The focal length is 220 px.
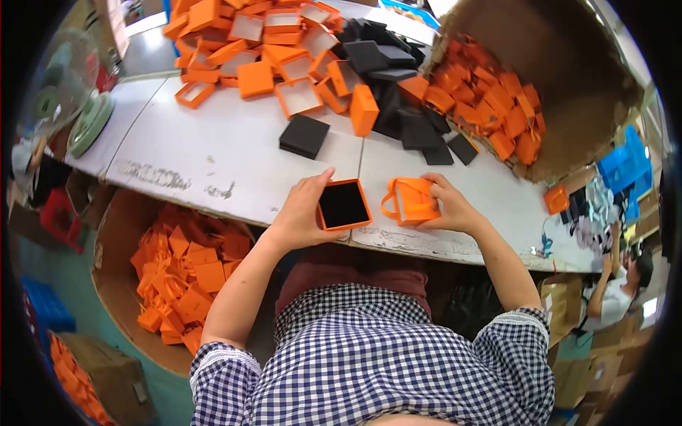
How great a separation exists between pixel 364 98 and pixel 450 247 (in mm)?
374

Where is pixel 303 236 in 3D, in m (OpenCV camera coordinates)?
(-0.061, 0.045, 0.341)

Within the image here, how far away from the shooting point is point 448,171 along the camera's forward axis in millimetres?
515

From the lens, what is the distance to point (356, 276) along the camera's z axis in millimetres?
497

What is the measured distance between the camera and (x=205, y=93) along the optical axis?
439mm

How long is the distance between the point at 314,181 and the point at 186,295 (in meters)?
0.518

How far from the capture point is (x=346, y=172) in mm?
452

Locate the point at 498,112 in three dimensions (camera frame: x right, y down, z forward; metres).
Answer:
(0.507, -0.307, 0.527)

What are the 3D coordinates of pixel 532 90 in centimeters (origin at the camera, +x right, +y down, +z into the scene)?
(72.0, -44.2, 49.7)

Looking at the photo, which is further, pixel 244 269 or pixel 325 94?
pixel 325 94

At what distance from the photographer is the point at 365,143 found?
0.487m

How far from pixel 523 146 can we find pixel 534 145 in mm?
44

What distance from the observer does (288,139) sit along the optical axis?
0.413 meters

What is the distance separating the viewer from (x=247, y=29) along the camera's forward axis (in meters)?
0.413

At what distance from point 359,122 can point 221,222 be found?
26.44 inches

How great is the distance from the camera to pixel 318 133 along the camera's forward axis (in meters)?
0.434

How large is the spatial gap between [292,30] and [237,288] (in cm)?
59.7

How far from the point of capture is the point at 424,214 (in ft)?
1.345

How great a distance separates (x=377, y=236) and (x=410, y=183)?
0.127 metres
